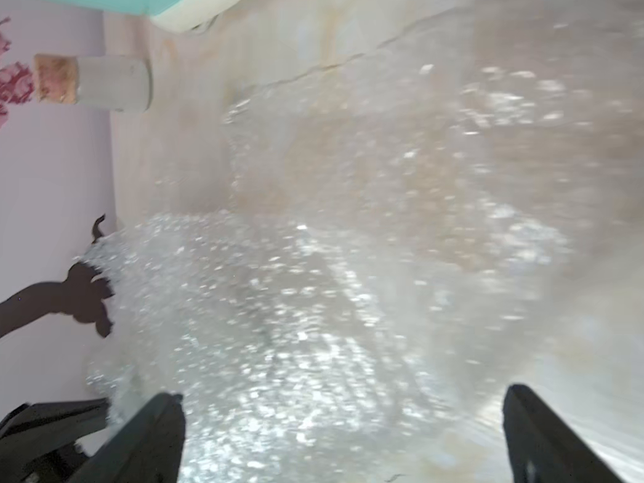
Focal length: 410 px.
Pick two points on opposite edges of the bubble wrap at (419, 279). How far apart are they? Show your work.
Physical size ≈ 20.2 cm
Opposite edges: (293, 80), (495, 399)
Size in pixels = √((495 - 293)² + (399 - 80)²) = 378 px
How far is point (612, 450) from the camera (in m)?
0.14
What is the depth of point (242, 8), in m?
0.33
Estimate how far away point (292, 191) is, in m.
0.28
